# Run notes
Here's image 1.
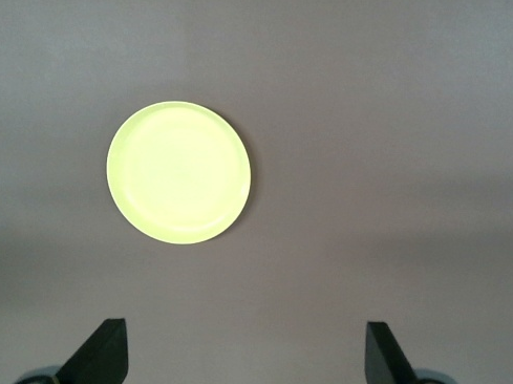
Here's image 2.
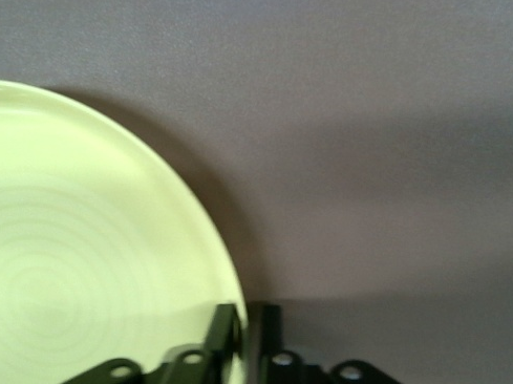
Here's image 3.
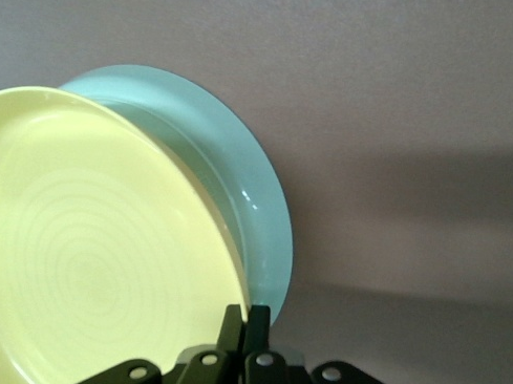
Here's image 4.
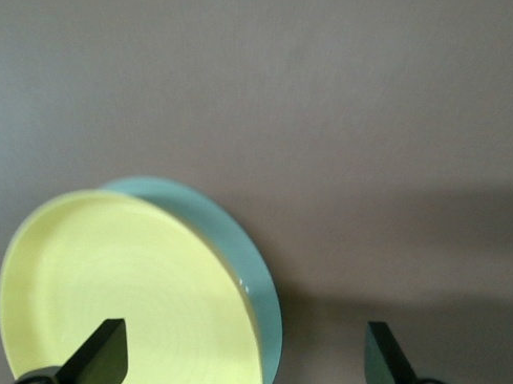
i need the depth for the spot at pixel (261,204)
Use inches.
9.5 in.
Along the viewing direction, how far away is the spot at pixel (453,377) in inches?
8.3 in.
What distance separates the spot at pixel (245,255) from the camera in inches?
9.6 in.
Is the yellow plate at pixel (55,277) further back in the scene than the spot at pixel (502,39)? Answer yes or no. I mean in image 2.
Yes.
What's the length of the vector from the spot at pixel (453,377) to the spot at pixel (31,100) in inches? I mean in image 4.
12.8 in.
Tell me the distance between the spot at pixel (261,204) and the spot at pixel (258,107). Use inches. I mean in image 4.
2.2 in.
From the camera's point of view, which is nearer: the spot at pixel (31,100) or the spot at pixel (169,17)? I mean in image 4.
The spot at pixel (169,17).
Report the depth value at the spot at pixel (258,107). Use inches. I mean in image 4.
9.1 in.
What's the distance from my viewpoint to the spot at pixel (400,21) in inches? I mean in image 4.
7.8 in.
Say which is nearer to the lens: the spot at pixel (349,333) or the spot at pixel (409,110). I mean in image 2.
The spot at pixel (409,110).
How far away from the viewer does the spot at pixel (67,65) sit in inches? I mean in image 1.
20.5 in.
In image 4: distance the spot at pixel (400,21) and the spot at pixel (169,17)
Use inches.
5.3 in.
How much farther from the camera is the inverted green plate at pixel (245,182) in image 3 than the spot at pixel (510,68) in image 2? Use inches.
2.8 in.
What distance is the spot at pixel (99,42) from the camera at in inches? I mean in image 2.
5.9 in.
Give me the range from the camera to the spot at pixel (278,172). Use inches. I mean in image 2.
5.9 in.
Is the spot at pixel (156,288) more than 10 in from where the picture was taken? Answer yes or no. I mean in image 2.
No.
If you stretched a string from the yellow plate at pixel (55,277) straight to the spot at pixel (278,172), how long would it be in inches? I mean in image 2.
4.0 in.
